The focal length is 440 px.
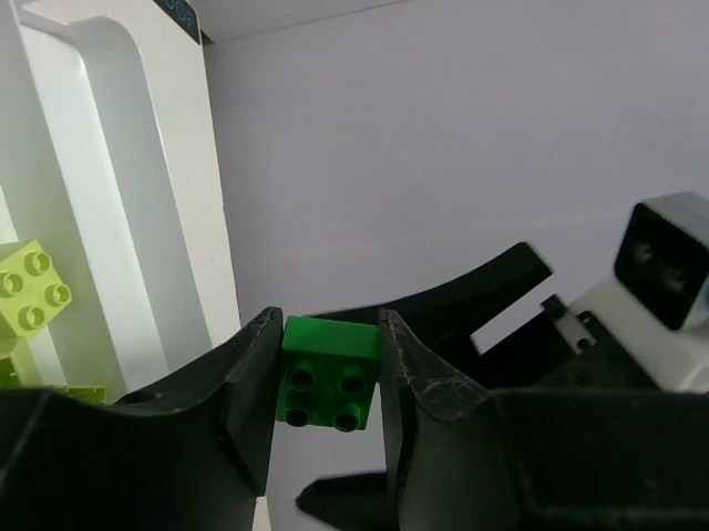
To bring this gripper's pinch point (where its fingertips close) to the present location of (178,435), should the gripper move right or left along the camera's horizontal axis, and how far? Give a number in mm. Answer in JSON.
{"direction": "left", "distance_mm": 17}

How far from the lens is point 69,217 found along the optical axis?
0.614ft

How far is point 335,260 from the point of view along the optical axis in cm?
47.5

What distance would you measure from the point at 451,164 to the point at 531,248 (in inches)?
10.48

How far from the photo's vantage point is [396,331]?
0.385 ft

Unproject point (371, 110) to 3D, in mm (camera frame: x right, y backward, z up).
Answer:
(27, -462, 170)

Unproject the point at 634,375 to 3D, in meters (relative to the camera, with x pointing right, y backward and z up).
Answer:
(0.108, -0.161, -0.040)

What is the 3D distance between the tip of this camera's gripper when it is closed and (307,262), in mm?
333

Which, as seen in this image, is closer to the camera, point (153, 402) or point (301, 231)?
point (153, 402)

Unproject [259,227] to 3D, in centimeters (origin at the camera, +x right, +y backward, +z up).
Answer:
(-9.6, -48.4, 4.7)

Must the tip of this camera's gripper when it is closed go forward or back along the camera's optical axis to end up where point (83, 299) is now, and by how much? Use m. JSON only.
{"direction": "forward", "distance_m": 0.046}

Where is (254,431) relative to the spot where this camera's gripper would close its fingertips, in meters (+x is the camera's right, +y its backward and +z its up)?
(-0.016, 0.048, -0.021)

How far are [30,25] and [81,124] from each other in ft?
0.159

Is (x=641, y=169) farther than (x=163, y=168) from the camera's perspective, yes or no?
Yes

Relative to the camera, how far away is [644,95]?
0.424 metres

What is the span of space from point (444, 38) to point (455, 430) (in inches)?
19.20

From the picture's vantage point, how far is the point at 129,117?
0.254 metres

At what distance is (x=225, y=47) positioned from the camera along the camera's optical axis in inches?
18.95

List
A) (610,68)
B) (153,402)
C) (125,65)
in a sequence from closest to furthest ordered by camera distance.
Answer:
(153,402) < (125,65) < (610,68)

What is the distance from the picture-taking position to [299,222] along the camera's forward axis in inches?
18.84

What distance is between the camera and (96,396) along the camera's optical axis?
0.196 metres

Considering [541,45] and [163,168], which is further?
[541,45]

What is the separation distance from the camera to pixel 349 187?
47.0cm

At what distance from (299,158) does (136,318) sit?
269mm

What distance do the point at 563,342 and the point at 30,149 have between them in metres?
0.243

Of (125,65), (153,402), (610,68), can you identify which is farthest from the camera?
(610,68)

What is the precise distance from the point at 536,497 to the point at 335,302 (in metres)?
0.446
